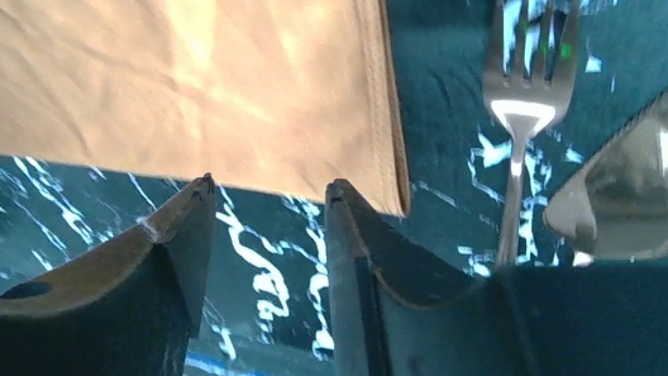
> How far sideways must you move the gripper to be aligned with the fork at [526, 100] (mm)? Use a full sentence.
Taken left-right from the claw, the fork at [526, 100] is located 83 millimeters right.
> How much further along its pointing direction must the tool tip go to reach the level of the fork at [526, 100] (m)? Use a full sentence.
In the gripper's forward direction, the gap from the tips to the fork at [526, 100] measures 0.036 meters.
